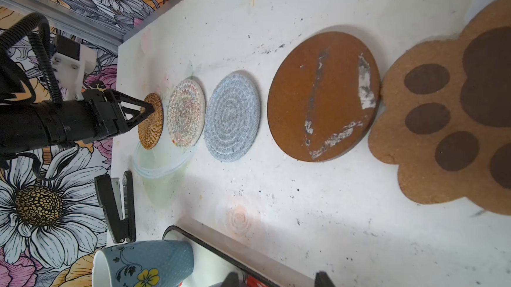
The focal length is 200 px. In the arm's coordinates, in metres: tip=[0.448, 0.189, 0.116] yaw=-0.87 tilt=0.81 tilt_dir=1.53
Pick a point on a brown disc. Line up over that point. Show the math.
Brown disc: pixel (323, 97)
Where the gripper would land: (343, 235)
Offset right in the image ≈ -0.011 m
Offset up in the image ≈ 0.115 m
Image right, in the arm's axes = (cos(yaw), sin(yaw)) = (cos(-0.87), sin(-0.87)) = (0.645, -0.764)
Image up, in the arm's axes = (-sin(yaw), cos(yaw)) = (0.764, 0.645)
Move = offset right · image right + offset up · image up = -0.011 · (0.645, -0.764) + 0.115 · (0.764, 0.645) = (0.081, 0.083) m
Target = tip + move = (0.448, 0.189) + (0.081, 0.083) = (0.529, 0.272) m
Length of the move = √(0.081² + 0.083²) = 0.116 m
Lined up to begin with (within 0.02 m)? 0.116 ≥ 0.02, so no
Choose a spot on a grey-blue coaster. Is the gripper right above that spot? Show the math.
Grey-blue coaster: pixel (233, 108)
Where the gripper would land: (343, 235)
Offset right in the image ≈ -0.135 m
Offset up in the image ≈ 0.133 m
Image right, in the arm's axes = (cos(yaw), sin(yaw)) = (cos(-0.87), sin(-0.87)) = (0.645, -0.764)
Image up, in the arm's axes = (-sin(yaw), cos(yaw)) = (0.764, 0.645)
Move = offset right · image right + offset up · image up = -0.135 · (0.645, -0.764) + 0.133 · (0.764, 0.645) = (0.015, 0.189) m
Target = tip + move = (0.448, 0.189) + (0.015, 0.189) = (0.463, 0.378) m
Length of the move = √(0.015² + 0.189²) = 0.190 m
Lined up (within 0.02 m)? 0.190 ≥ 0.02, so no
